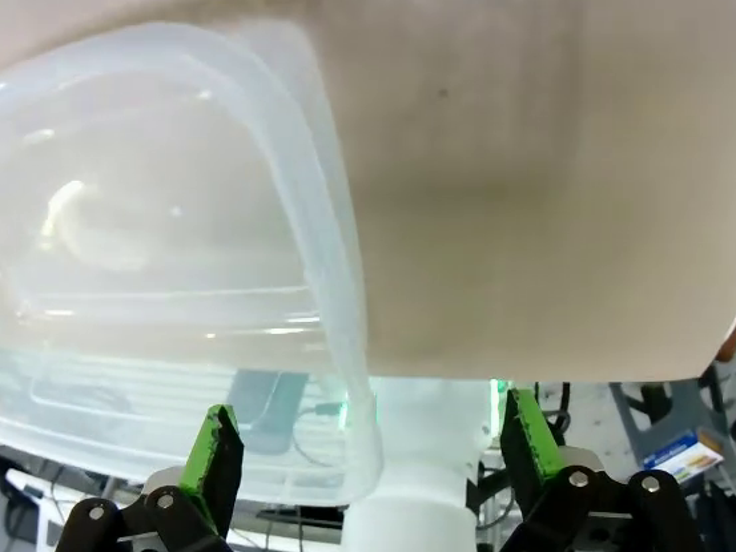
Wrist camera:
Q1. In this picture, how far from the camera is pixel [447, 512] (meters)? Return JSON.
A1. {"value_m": 0.330}

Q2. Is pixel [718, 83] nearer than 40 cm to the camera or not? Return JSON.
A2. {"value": true}

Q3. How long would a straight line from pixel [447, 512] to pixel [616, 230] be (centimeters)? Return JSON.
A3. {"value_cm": 24.0}

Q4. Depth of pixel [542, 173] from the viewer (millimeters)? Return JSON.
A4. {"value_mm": 197}

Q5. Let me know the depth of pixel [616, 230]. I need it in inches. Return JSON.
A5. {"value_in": 8.2}

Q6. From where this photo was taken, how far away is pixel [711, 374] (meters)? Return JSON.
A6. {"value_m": 1.284}

